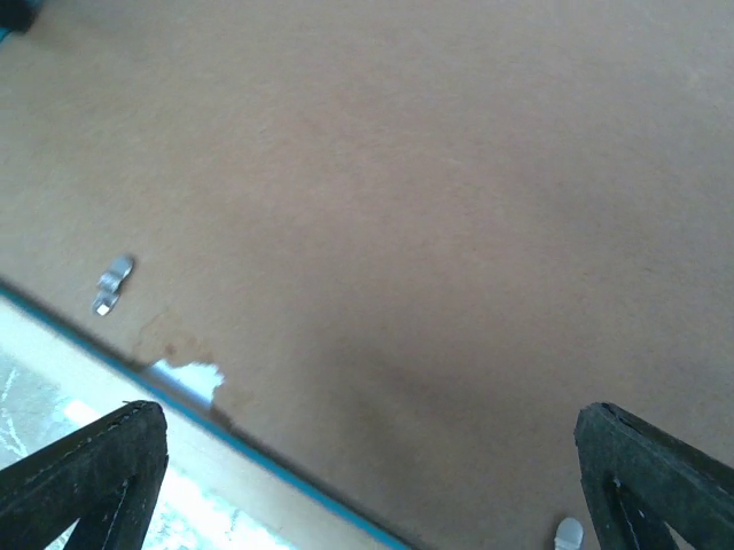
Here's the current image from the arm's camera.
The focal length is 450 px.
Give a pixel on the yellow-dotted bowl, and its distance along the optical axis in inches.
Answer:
No yellow-dotted bowl in this image
